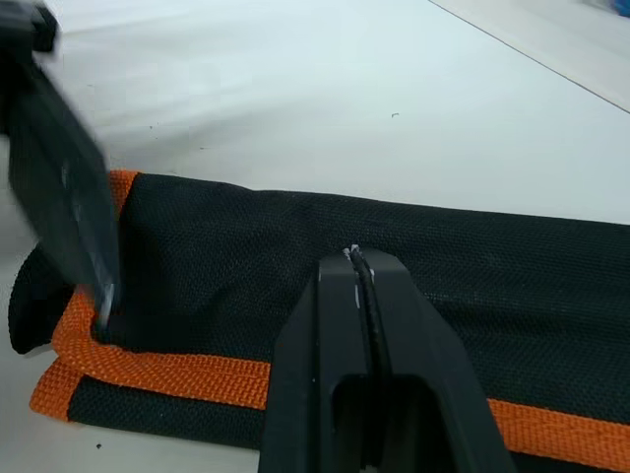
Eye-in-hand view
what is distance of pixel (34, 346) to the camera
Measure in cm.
around 9.8 cm

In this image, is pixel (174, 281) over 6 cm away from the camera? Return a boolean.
true

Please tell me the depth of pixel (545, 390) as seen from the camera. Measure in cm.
around 8.3 cm

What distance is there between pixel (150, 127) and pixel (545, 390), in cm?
around 16.4 cm

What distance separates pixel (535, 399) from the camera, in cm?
around 8.2 cm

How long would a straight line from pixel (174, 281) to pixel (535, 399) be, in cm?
around 9.2 cm

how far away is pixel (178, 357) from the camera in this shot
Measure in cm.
around 9.3 cm

